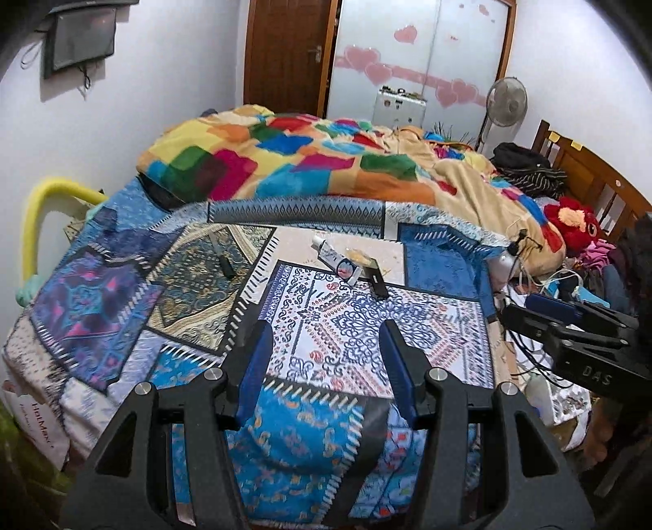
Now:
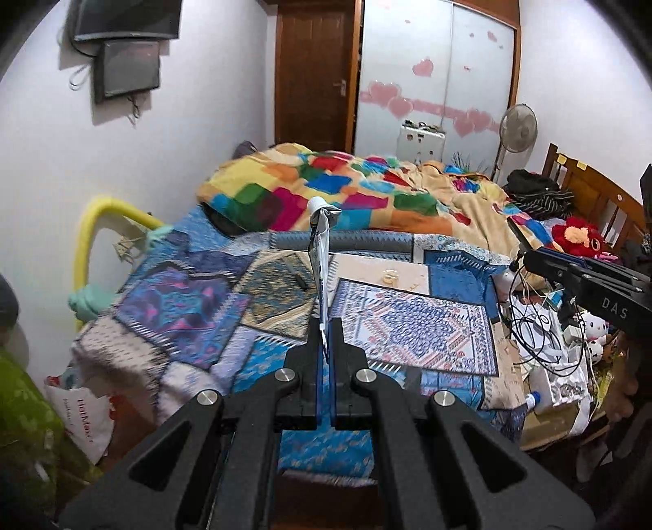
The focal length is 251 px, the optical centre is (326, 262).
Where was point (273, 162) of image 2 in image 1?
[224, 123]
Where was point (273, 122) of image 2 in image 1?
[242, 91]
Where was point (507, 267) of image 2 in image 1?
[505, 250]
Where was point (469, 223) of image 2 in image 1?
[455, 193]
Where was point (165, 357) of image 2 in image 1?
[62, 372]
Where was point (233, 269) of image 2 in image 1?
[147, 252]
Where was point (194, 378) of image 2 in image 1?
[91, 401]
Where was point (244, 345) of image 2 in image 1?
[147, 358]
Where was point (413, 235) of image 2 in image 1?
[384, 204]
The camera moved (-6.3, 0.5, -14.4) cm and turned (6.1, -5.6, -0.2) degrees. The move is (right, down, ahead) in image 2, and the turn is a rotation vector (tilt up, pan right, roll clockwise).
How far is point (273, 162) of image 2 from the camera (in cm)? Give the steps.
Same point in image 1: (224, 123)
Lens distortion: too large to triangulate
Depth ≈ 89.2 cm
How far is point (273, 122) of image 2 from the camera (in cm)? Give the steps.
Same point in image 1: (242, 91)
Lens distortion: too large to triangulate
Depth ≈ 258.3 cm
